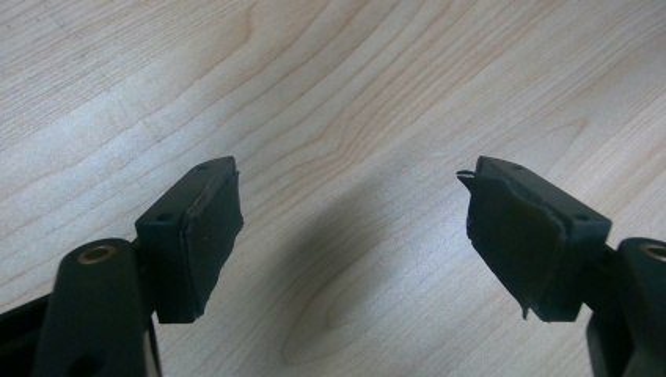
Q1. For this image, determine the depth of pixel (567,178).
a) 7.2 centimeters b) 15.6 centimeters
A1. b) 15.6 centimeters

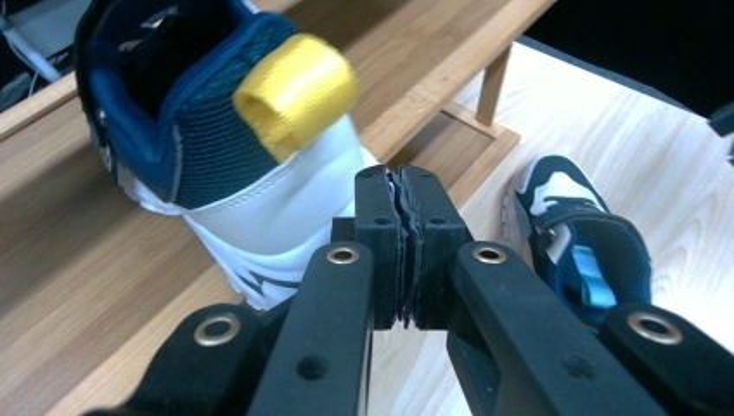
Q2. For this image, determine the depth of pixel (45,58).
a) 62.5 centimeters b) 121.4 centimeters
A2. b) 121.4 centimeters

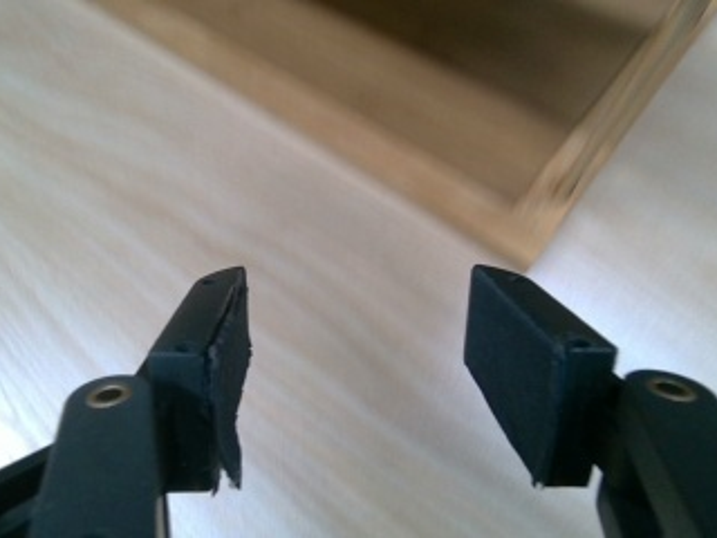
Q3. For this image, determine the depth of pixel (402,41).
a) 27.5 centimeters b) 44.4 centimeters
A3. a) 27.5 centimeters

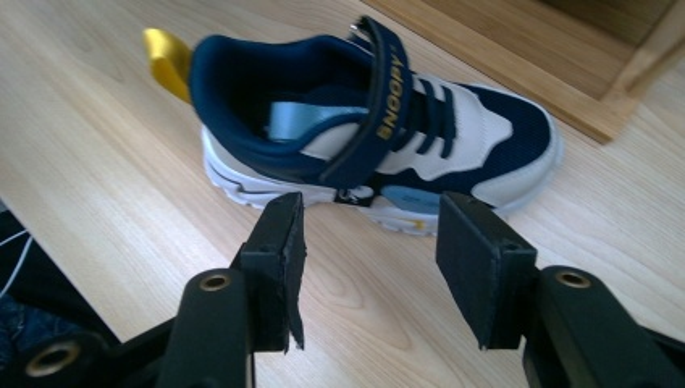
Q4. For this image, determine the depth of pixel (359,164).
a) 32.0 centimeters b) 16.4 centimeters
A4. b) 16.4 centimeters

